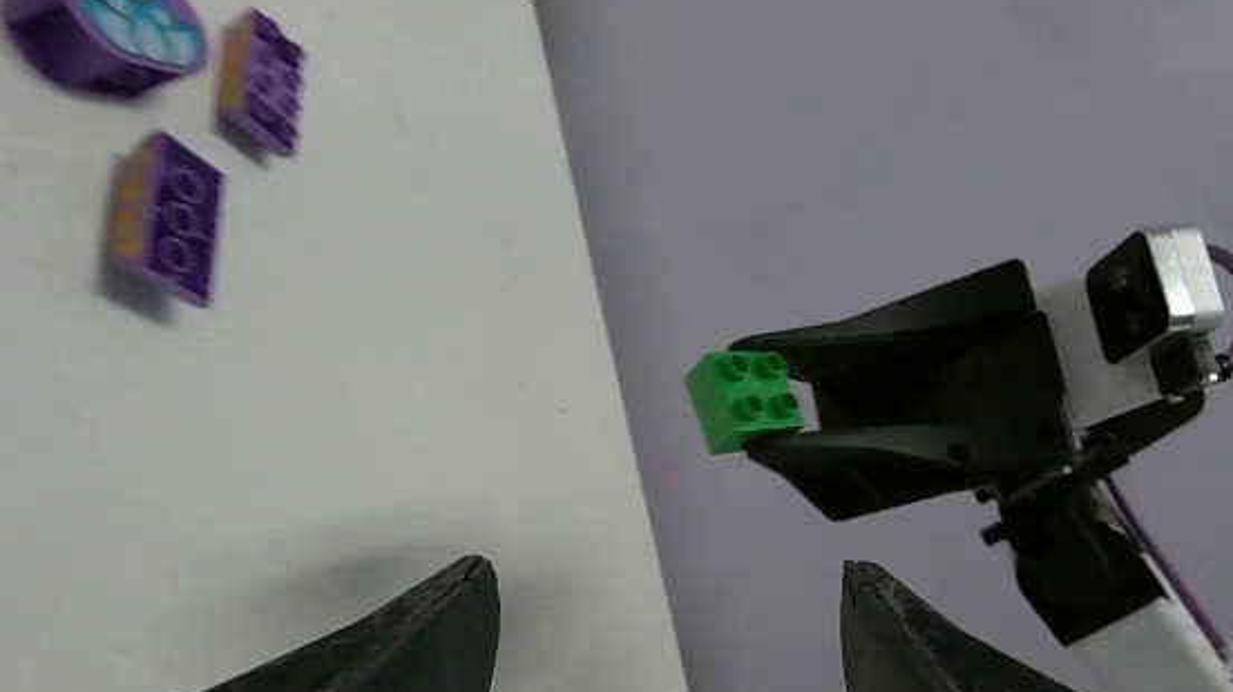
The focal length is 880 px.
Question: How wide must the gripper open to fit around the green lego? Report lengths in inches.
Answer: About 1.4 in, judging by the image.

